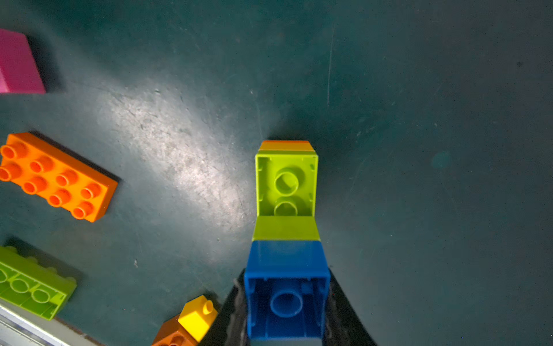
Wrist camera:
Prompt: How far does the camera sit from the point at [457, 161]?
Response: It's about 14.6 cm away.

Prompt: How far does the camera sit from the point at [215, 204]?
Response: It's about 15.3 cm away.

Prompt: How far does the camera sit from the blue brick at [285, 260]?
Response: It's about 7.6 cm away.

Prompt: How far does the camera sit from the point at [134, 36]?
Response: It's about 12.2 cm away.

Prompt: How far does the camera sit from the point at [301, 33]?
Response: It's about 12.2 cm away.

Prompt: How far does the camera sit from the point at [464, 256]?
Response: It's about 16.9 cm away.

